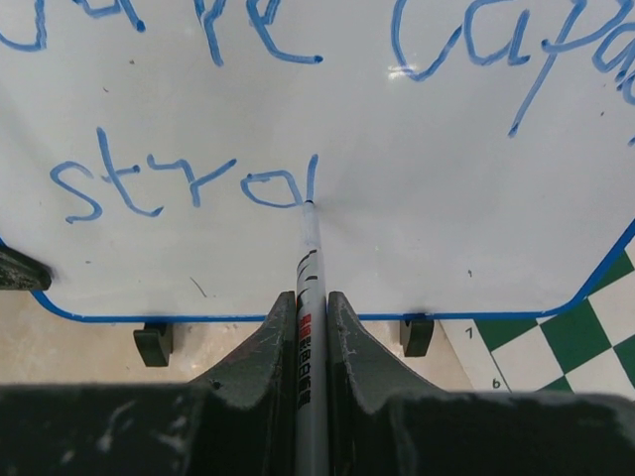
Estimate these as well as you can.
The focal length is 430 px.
**what depth is the point at x=50, y=145 at
I need it in m. Round it.**
0.16 meters

**Compare the depth of the point at x=384, y=206 and the point at x=99, y=31; which is closer to the camera?**
the point at x=99, y=31

**Could you estimate how far the point at x=453, y=353 is from the camera, in m? Round it.**
0.27 meters

**Is the point at x=313, y=63 farther from the camera than the point at x=443, y=262, or is it the other way around?**
the point at x=443, y=262

